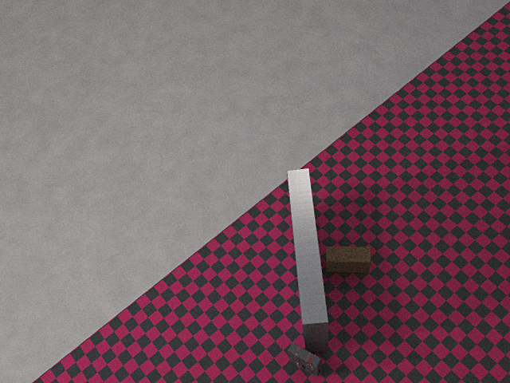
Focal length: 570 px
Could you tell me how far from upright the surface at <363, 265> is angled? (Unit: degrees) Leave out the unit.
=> 2
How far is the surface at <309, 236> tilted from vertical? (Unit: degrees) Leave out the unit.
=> 90
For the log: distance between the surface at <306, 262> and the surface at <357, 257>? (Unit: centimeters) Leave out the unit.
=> 12.1
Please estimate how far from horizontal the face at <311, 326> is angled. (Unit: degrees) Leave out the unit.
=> 89
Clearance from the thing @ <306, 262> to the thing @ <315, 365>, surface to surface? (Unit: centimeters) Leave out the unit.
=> 0.8
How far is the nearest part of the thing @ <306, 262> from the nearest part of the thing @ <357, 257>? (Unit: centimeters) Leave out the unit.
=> 1.0
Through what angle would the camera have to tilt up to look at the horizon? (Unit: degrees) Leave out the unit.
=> 60
